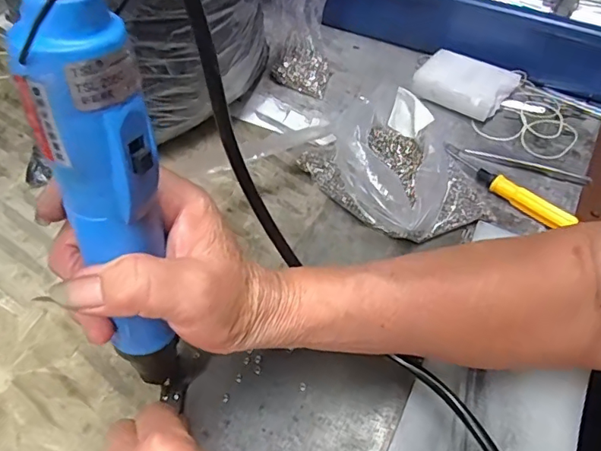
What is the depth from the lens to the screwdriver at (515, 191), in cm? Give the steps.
Edges: (447, 148), (574, 224)
True size across the line of sight ~ 12.2 cm
Size in the image = sqrt((574 - 447)**2 + (224 - 148)**2) = 148 px
Focal length ~ 490 px
Distance from the camera = focal length * true size / size in the image = 490 * 12.2 / 148 = 40.4 cm
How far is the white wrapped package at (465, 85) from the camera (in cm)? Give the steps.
Edges: (416, 70), (505, 99)
True size across the line of sight ~ 9.1 cm
Size in the image = sqrt((505 - 416)**2 + (99 - 70)**2) = 94 px
Distance from the camera = focal length * true size / size in the image = 490 * 9.1 / 94 = 47.4 cm
